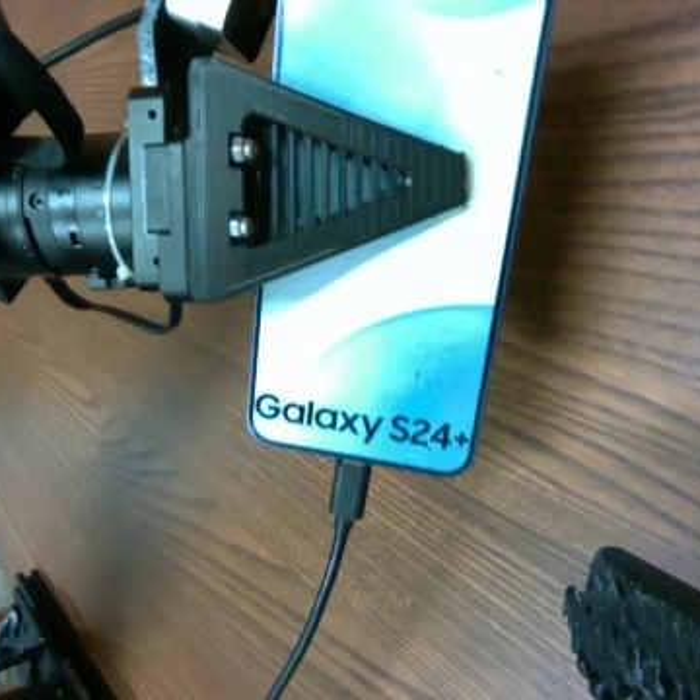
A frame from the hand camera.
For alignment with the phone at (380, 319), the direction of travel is right.
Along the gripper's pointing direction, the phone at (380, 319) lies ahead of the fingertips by 10.8 centimeters.
